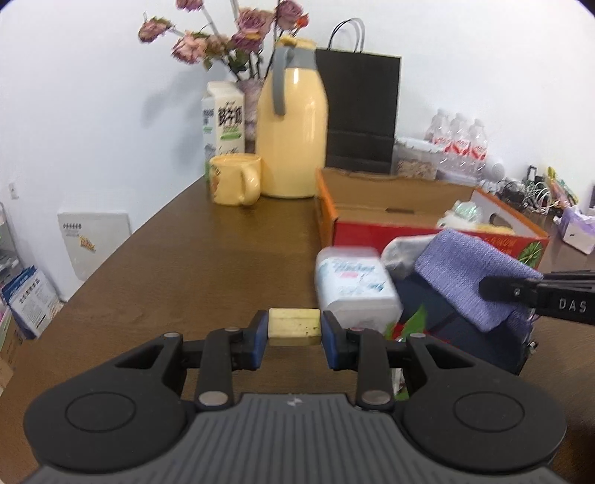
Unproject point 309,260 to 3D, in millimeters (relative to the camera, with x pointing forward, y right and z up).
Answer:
(334, 17, -13)

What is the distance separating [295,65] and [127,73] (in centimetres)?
59.4

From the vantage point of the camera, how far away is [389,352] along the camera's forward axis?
3.67 inches

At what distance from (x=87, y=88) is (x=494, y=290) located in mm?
1132

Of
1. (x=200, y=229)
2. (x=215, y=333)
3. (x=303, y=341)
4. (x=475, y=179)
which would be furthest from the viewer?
(x=475, y=179)

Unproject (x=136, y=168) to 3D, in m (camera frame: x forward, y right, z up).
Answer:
(0.765, -0.513, 0.258)

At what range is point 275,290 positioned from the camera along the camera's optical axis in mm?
280

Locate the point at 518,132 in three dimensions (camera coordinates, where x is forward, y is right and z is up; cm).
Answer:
(62.1, 72.0, 37.7)

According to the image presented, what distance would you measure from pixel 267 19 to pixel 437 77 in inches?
19.09

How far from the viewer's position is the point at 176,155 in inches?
29.25

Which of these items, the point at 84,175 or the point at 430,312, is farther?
the point at 84,175

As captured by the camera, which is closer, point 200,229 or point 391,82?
point 200,229

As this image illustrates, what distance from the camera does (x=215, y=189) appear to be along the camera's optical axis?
479 mm

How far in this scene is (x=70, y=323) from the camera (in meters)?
0.20

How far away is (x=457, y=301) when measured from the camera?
0.656 ft

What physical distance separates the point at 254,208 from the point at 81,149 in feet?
2.60

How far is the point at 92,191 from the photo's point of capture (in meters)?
0.81

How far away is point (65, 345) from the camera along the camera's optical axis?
18.1cm

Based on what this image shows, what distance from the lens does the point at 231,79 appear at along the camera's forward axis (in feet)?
2.08

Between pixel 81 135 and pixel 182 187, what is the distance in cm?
47.1

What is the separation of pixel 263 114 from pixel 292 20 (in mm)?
216

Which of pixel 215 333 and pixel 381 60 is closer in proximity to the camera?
pixel 215 333

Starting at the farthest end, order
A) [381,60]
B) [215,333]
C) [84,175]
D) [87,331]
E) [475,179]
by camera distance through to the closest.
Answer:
[84,175] > [475,179] > [381,60] > [87,331] > [215,333]
